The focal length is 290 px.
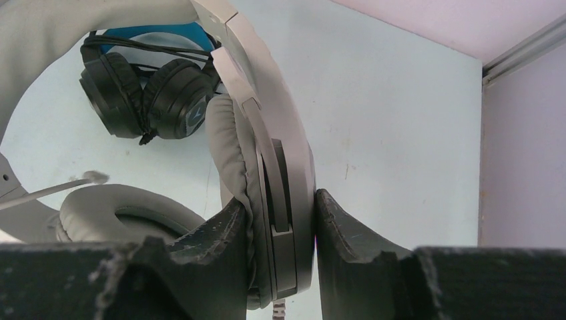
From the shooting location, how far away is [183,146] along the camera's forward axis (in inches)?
15.88

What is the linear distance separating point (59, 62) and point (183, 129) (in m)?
0.215

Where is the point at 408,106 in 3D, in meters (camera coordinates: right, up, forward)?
(0.218, 0.096, 0.510)

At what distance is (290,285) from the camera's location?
0.127 meters

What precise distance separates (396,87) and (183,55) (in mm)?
360

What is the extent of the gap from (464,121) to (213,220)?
0.568 m

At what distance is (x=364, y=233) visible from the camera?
3.41 inches

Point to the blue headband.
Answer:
(164,30)

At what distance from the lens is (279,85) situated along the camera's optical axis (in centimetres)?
12.9

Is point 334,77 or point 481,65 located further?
point 481,65

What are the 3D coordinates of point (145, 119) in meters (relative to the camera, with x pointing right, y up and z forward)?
(-0.163, 0.047, 0.331)

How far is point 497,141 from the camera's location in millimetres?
536

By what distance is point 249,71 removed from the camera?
130 millimetres

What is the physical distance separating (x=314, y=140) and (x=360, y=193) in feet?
0.359

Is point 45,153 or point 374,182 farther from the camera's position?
point 374,182

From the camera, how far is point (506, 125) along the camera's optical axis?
53.2cm

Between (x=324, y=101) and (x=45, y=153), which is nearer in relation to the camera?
(x=45, y=153)

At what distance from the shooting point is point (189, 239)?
0.083 meters
